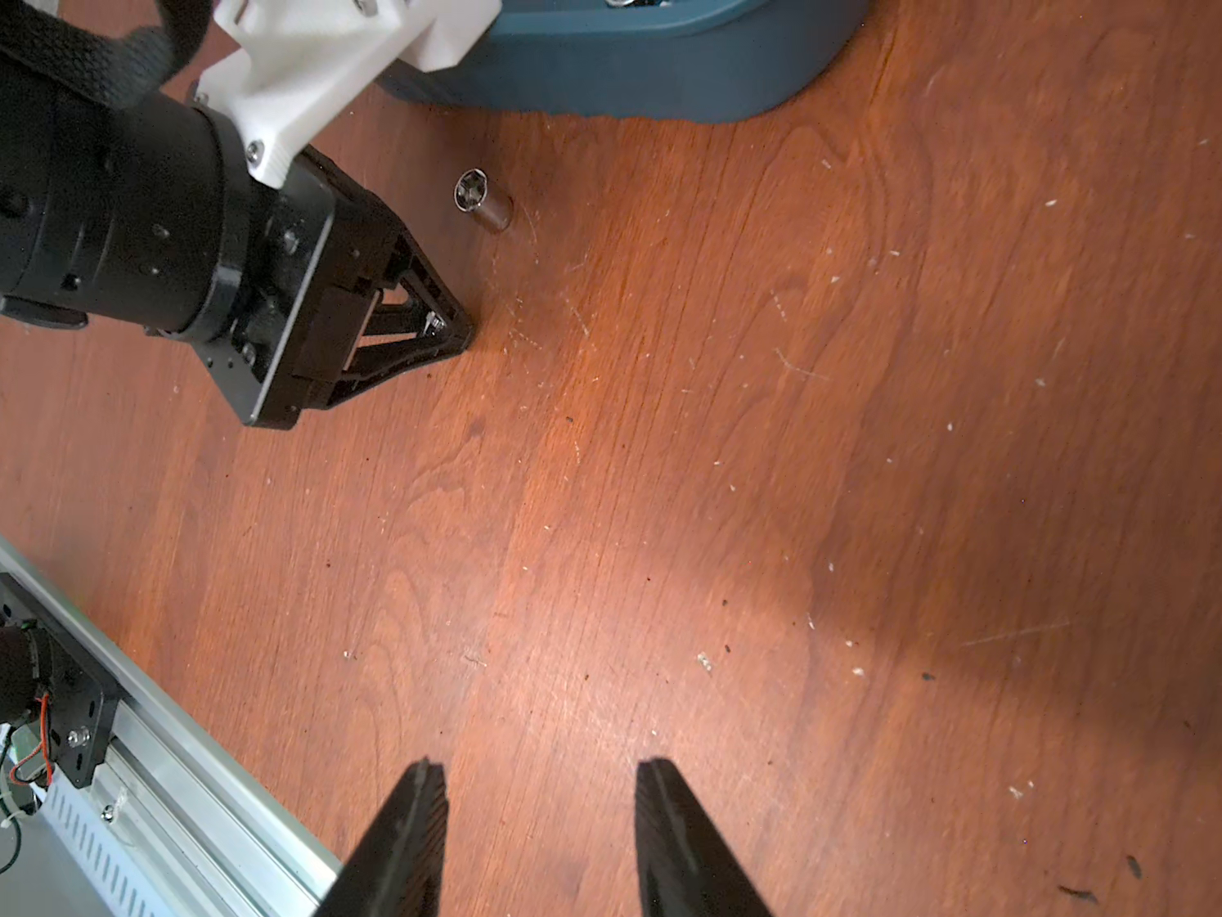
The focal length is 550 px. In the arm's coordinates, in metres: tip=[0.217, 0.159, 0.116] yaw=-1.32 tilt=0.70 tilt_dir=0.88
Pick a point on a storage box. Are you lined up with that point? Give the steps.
Storage box: at (635, 76)
Going straight down, the gripper lands at: (691, 667)
Offset right in the picture ≈ -0.005 m
Offset up in the picture ≈ 0.178 m
Picture right, in the arm's axes = (cos(yaw), sin(yaw)) = (cos(-1.32), sin(-1.32)) = (0.248, -0.969)
Picture up, in the arm's axes = (-sin(yaw), cos(yaw)) = (0.969, 0.248)
Move = offset right × picture right + offset up × picture up = -0.005 × (0.248, -0.969) + 0.178 × (0.969, 0.248) = (0.171, 0.049) m
New position = tip + move = (0.217, 0.159) + (0.171, 0.049) = (0.388, 0.208) m
Distance to move = √(0.171² + 0.049²) = 0.178 m
Lined up (within 0.02 m)? 0.178 ≥ 0.02, so no
